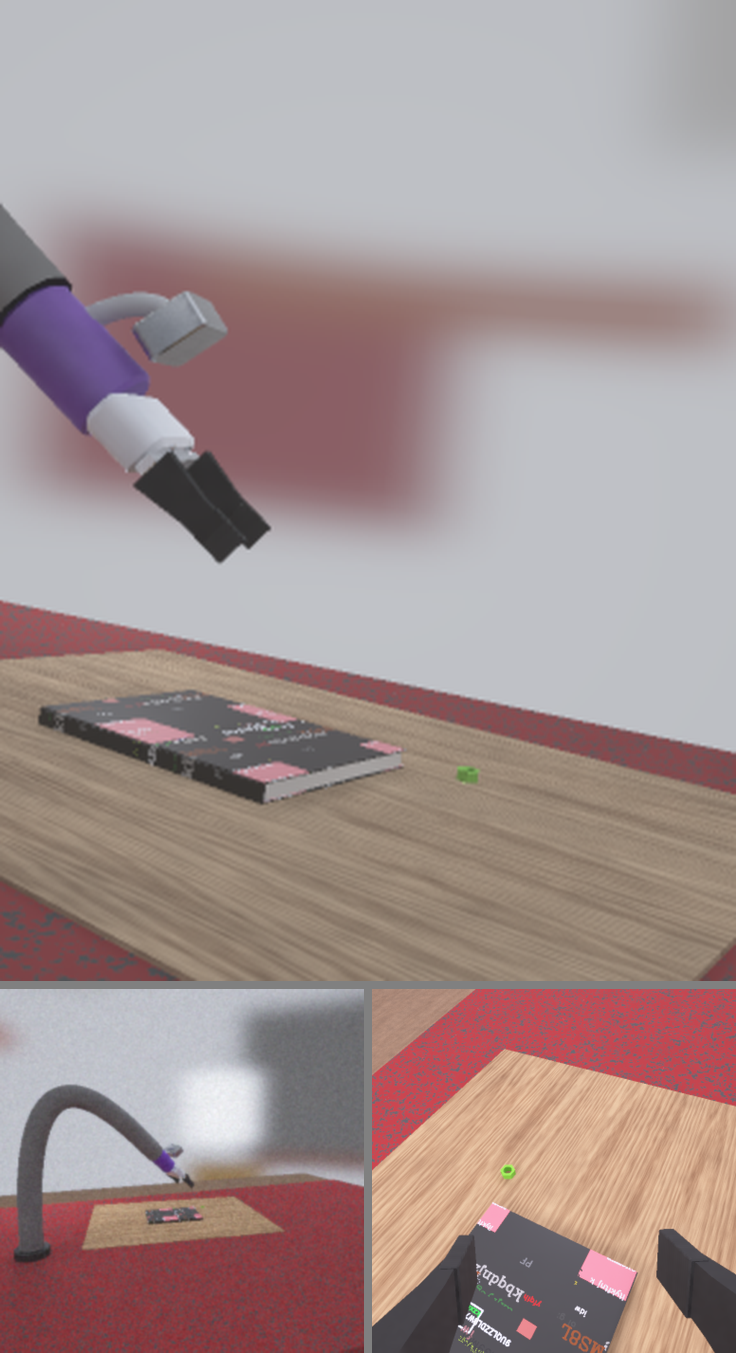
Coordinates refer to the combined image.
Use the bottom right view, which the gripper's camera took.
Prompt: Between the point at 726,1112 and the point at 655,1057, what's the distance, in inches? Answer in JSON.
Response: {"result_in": 4.9}

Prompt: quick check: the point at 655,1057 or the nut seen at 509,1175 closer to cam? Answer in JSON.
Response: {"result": "nut seen at 509,1175"}

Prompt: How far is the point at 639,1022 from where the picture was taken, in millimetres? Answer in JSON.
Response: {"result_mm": 475}

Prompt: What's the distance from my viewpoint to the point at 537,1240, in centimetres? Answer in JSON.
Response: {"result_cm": 24.8}

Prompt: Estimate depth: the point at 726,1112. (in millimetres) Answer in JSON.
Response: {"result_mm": 342}

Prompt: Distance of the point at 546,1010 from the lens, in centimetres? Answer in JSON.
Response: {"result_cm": 52.0}

